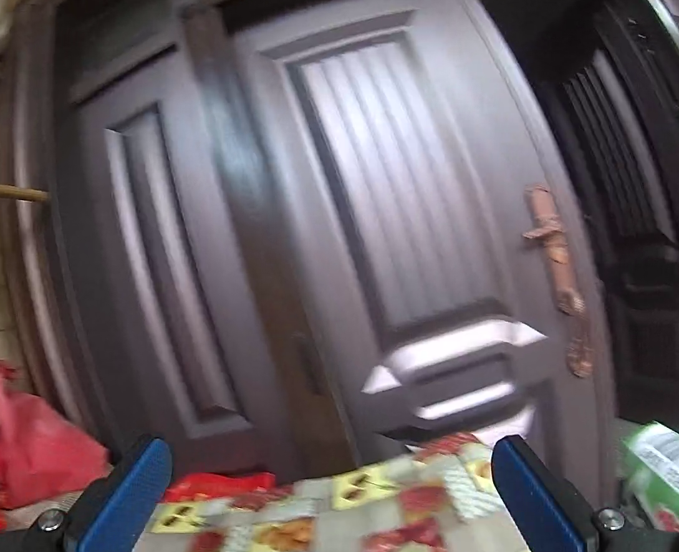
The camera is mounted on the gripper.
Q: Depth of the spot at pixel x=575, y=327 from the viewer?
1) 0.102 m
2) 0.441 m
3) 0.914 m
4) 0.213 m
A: 3)
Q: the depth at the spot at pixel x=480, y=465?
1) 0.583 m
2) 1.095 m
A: 1)
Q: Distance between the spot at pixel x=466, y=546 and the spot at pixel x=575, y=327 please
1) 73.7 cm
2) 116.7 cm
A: 1)
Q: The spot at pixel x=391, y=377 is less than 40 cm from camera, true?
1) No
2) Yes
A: 1)
